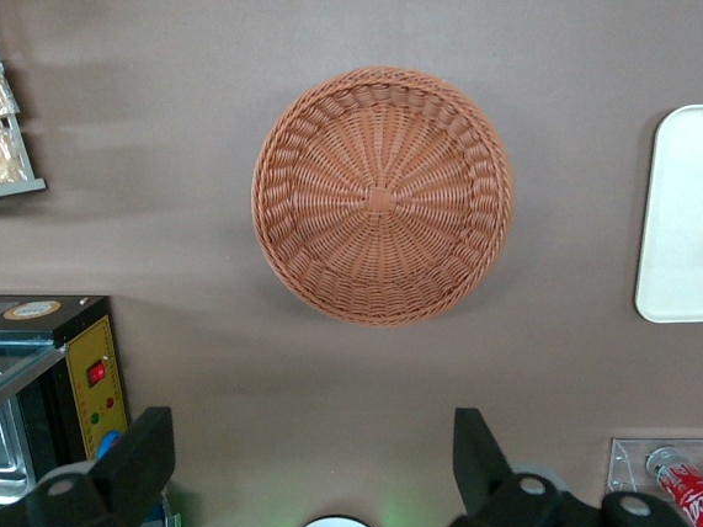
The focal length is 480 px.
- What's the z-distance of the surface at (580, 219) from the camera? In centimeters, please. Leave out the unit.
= 58.5
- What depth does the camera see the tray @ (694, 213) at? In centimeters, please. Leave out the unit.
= 57.3
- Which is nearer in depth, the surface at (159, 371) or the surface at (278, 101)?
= surface at (278, 101)
